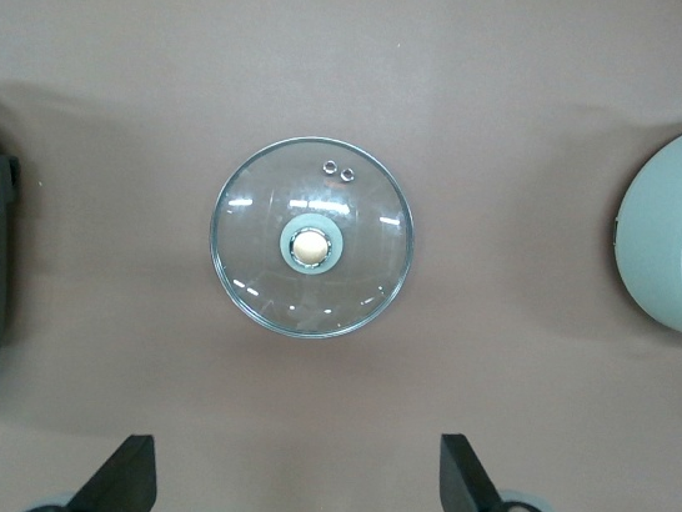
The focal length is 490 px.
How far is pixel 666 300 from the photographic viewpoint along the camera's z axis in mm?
502

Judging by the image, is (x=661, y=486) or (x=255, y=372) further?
(x=661, y=486)

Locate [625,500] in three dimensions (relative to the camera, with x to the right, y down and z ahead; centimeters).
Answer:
(37.9, 32.6, 64.5)

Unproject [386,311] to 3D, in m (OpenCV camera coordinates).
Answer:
(0.055, 0.068, 0.594)

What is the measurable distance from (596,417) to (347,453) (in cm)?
32.4

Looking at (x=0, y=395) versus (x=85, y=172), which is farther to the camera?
(x=0, y=395)

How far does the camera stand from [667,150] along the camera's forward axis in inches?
21.09

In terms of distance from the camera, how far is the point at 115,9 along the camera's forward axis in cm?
52.6

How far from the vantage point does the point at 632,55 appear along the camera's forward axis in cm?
55.3

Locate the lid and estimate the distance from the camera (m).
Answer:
(312, 240), 0.560 m

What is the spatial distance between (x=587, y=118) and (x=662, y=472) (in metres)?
0.474

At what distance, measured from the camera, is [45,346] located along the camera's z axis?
0.587 meters

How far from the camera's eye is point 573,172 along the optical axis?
1.877 ft

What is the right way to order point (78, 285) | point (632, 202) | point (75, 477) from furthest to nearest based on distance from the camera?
point (75, 477), point (78, 285), point (632, 202)

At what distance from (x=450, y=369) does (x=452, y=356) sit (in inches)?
0.66

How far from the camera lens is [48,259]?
1.867 ft

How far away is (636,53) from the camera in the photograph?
0.552 metres

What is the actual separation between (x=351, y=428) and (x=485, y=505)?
529 mm
